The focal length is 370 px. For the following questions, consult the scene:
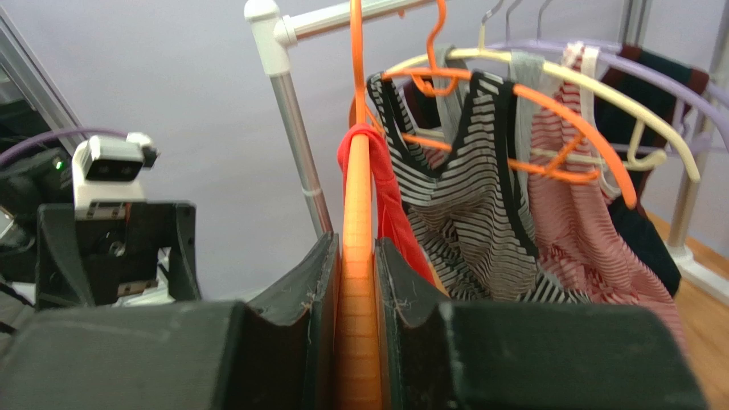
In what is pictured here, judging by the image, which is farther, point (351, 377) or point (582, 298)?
point (582, 298)

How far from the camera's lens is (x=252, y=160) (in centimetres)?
70.2

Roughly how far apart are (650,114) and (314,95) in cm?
48.8

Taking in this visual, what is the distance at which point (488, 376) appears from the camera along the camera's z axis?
3.0 cm

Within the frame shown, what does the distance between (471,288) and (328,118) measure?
15.32 inches

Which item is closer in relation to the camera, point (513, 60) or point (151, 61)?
point (513, 60)

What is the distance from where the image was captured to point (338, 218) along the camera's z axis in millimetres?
801

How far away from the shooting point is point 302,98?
65.7 cm

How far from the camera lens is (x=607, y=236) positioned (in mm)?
464

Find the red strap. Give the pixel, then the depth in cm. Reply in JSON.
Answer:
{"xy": [389, 196], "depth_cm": 18.5}

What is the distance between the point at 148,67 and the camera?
0.58 metres

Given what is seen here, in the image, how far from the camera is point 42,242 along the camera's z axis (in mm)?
295

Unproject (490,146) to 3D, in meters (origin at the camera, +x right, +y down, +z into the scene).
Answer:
(0.133, -0.059, 0.374)

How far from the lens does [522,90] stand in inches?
12.63

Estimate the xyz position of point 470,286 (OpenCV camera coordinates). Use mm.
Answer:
(159, 120, 529)

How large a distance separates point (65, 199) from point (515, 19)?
731 millimetres

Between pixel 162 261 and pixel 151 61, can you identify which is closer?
pixel 162 261

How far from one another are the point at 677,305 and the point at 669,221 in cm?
20.4
